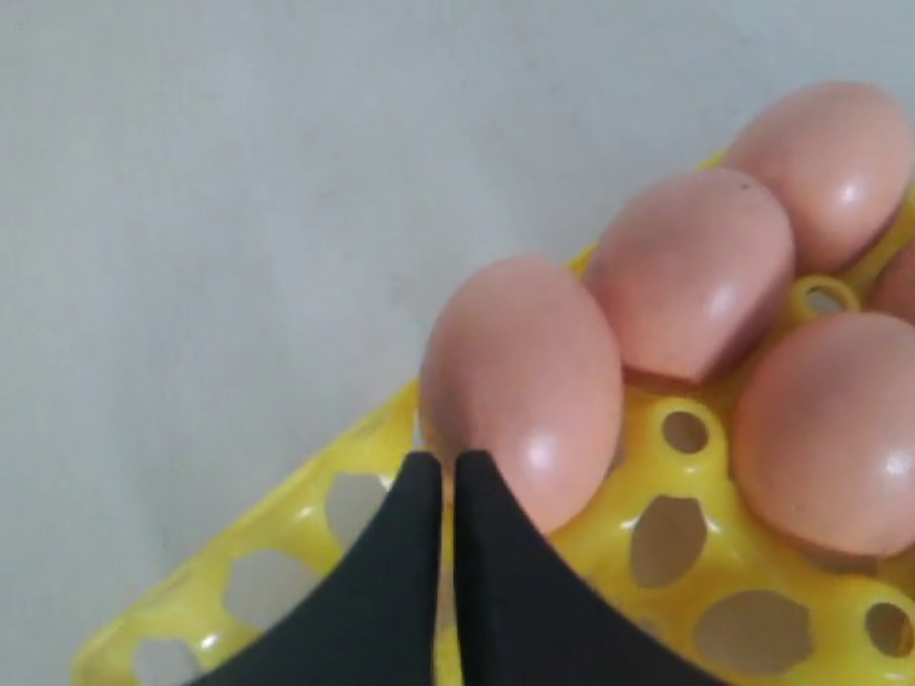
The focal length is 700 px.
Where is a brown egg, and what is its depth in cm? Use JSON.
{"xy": [831, 149], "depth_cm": 16.6}
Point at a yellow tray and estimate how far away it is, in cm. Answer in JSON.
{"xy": [668, 543], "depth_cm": 15.0}
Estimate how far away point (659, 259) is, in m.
0.15
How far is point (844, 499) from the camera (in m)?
0.13
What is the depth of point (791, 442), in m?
0.13
